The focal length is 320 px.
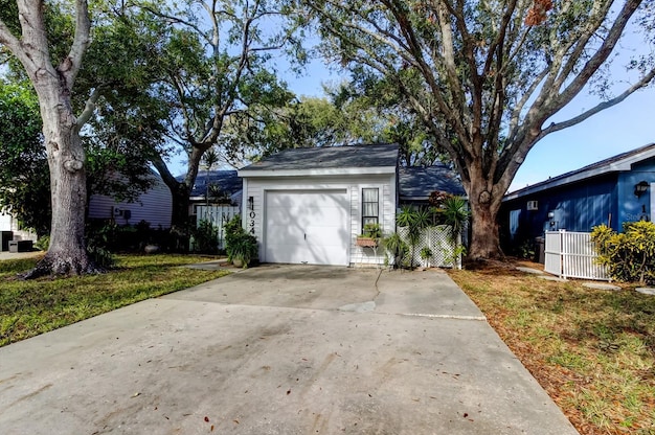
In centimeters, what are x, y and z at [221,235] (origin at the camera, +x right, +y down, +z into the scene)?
(-401, 69, 1195)

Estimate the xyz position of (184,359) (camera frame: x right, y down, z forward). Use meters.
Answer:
(-1.34, 1.33, 2.98)

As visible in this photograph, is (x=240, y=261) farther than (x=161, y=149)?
No

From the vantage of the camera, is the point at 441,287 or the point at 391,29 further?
the point at 391,29

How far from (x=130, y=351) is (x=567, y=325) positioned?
16.5 ft

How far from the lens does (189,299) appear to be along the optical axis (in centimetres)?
512

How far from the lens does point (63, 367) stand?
111 inches

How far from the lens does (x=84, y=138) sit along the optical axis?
442 inches

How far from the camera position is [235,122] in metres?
16.3

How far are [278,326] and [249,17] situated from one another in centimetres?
1450

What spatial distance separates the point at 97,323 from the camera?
397 cm

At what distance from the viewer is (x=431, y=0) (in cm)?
830

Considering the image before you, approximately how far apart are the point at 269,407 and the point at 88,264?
22.8ft

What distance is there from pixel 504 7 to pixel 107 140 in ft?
45.0

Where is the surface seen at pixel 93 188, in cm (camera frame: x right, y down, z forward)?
(-884, -109, 1198)

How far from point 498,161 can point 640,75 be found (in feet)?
15.2

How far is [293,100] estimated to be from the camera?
16.2 meters

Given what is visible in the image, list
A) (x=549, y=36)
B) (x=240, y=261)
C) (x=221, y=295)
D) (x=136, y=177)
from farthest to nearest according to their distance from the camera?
(x=136, y=177), (x=549, y=36), (x=240, y=261), (x=221, y=295)

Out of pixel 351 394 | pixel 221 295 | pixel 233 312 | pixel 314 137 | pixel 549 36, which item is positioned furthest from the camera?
pixel 314 137

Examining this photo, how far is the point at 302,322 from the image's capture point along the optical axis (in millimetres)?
4002

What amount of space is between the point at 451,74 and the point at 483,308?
22.1ft

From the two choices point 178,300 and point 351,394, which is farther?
point 178,300

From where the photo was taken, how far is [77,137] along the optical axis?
283 inches
